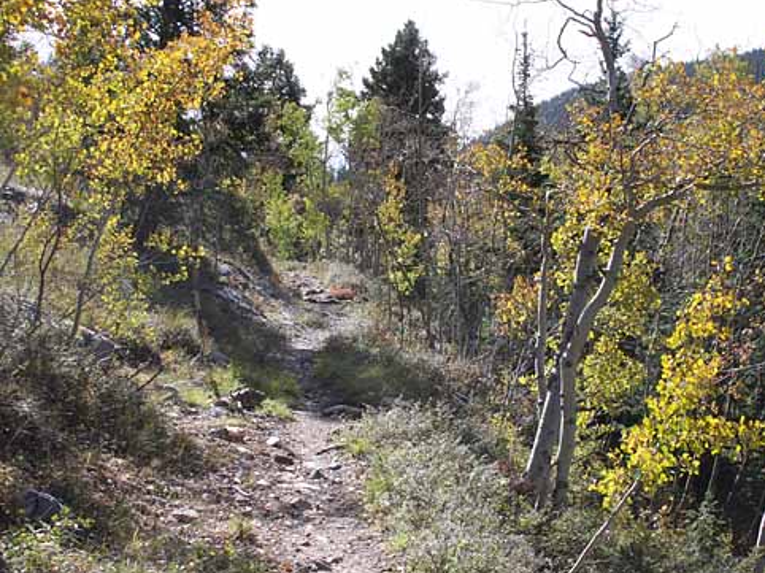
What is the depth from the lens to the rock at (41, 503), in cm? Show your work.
Edge pixels: (24, 505), (63, 505)
Physical span parallel to the image plane ≈ 30.5 cm
Apparent span = 63 - 24 = 39 px
Focal length ≈ 700 px
Distance from the camera = focal length * physical span / apparent span = 700 * 30.5 / 39 = 547.4 cm
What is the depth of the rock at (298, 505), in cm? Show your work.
Edge pixels: (281, 504), (311, 504)
Physical span parallel to the image plane ≈ 33.6 cm
Apparent span = 311 - 281 = 30 px
Distance from the camera = focal length * physical span / apparent span = 700 * 33.6 / 30 = 784.0 cm
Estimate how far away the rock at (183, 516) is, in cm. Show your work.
Edge pixels: (170, 515), (200, 515)
Physical span parallel to the image plane ≈ 28.3 cm
Apparent span = 200 - 170 = 30 px
Distance from the camera = focal length * physical span / apparent span = 700 * 28.3 / 30 = 660.3 cm
